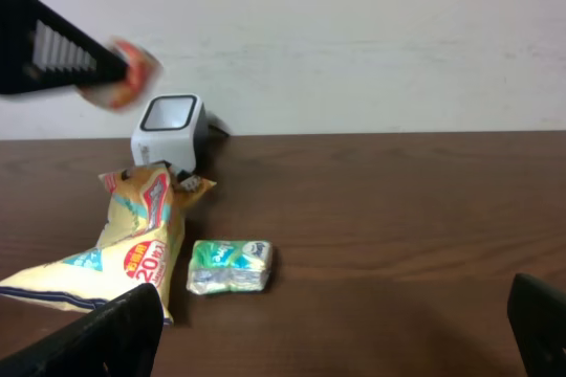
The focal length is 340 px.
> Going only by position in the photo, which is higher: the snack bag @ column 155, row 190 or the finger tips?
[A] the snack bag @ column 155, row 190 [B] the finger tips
[A]
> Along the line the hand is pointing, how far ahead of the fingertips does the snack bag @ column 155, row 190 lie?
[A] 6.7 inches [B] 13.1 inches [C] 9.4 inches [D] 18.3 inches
[C]
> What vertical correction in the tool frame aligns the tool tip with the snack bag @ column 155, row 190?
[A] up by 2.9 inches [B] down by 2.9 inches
[B]
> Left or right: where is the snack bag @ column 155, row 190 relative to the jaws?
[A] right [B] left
[B]
